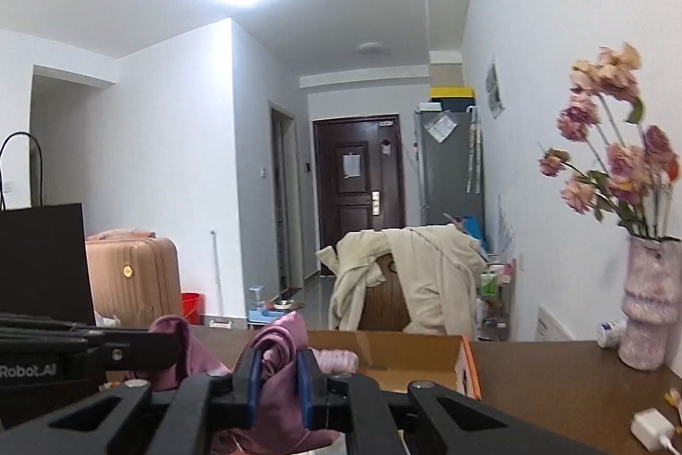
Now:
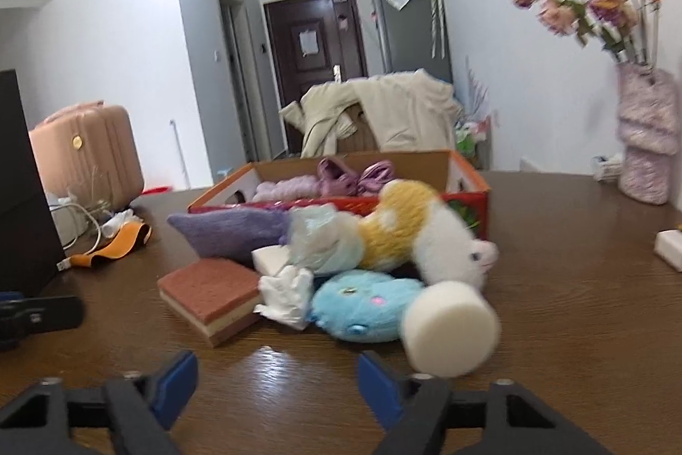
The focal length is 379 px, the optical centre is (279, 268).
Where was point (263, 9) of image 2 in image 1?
[311, 127]
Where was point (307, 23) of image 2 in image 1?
[352, 145]
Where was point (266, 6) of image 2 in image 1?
[315, 124]
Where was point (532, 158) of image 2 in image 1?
[549, 307]
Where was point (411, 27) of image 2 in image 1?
[449, 160]
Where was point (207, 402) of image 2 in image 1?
out of view
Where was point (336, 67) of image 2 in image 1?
[375, 193]
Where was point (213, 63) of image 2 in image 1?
[259, 179]
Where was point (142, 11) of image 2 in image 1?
[198, 117]
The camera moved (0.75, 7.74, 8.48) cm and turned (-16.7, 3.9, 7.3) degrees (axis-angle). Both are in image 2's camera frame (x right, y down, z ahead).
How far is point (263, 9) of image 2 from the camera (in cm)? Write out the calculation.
In image 1: (311, 127)
Lens distortion: too large to triangulate
Depth by eye ~ 389.2 cm
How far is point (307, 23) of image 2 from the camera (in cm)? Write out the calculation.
In image 1: (352, 145)
Lens distortion: too large to triangulate
Depth by eye ~ 386.7 cm
